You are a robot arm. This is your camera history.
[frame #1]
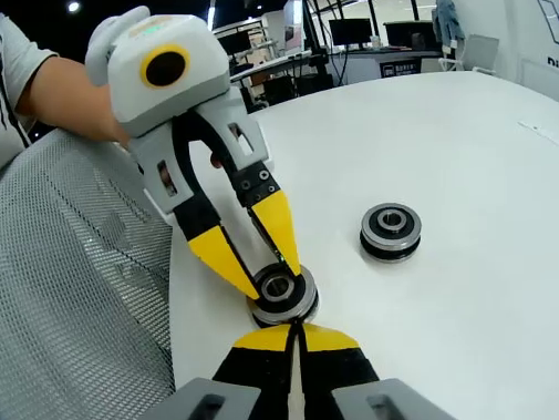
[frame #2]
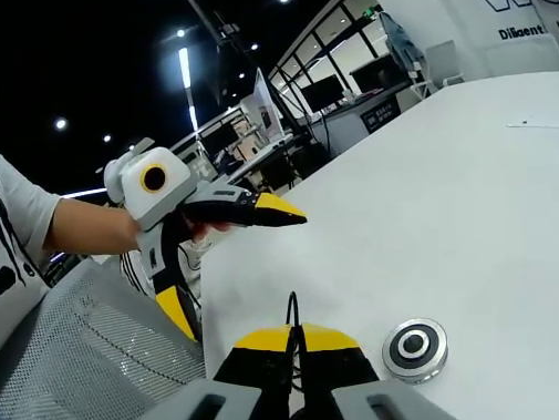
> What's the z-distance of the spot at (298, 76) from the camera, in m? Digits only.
4.223
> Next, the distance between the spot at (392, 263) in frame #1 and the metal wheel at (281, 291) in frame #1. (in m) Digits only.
0.075
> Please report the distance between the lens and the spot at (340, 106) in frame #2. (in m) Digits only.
2.328
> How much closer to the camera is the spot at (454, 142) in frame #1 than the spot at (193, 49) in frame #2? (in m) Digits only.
2.383
